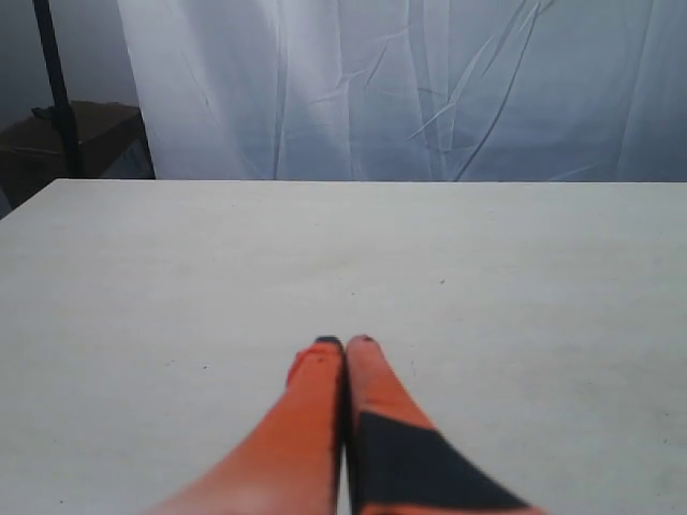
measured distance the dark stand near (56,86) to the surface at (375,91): 17.8 in.
